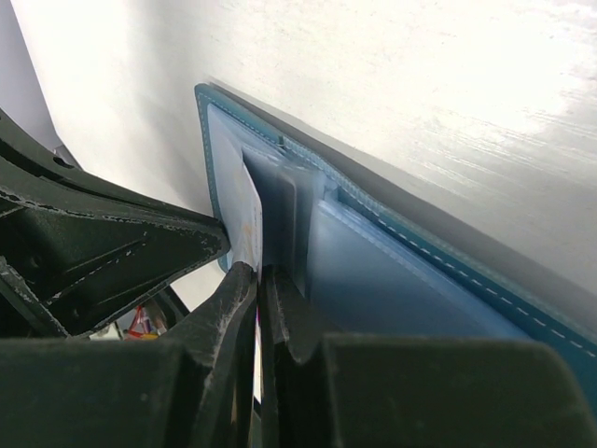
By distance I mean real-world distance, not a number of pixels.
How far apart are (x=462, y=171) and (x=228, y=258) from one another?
0.434 ft

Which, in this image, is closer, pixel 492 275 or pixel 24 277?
pixel 492 275

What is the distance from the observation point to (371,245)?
4.16 inches

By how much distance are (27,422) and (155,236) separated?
15.0 cm

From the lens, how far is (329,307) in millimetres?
132

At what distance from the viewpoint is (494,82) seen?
0.081m

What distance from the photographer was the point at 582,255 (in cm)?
8.1

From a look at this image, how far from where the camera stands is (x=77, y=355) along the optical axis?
3.2 centimetres

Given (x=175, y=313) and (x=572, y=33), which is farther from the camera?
(x=175, y=313)

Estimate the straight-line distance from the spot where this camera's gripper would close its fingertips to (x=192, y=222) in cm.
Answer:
4.7

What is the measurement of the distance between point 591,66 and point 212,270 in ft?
0.700

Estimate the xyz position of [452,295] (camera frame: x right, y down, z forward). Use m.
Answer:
(0.035, 0.016, 0.094)

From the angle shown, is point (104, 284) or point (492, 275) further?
point (104, 284)

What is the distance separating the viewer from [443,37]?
0.084 metres

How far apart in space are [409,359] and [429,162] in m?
0.074

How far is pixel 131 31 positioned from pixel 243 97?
3.97 inches

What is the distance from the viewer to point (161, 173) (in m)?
0.248

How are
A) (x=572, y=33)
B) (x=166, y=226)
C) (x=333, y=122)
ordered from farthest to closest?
(x=166, y=226) → (x=333, y=122) → (x=572, y=33)

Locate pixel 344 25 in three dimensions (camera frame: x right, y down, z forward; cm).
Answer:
(1.1, -5.0, 10.2)

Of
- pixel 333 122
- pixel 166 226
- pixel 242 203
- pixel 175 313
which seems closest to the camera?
pixel 333 122

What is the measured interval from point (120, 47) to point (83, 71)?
4.18 inches

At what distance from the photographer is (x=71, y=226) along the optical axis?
15.7cm

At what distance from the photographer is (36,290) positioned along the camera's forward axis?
154 millimetres

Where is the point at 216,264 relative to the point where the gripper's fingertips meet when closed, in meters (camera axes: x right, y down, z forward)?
(-0.034, 0.007, 0.089)

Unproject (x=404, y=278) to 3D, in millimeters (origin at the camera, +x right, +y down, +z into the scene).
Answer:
(26, 14, 102)

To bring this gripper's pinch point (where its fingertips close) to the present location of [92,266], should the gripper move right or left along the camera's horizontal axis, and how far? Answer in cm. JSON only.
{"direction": "left", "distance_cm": 7.5}

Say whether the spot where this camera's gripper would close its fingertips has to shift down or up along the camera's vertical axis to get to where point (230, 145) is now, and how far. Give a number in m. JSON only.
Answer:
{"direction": "up", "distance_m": 0.046}
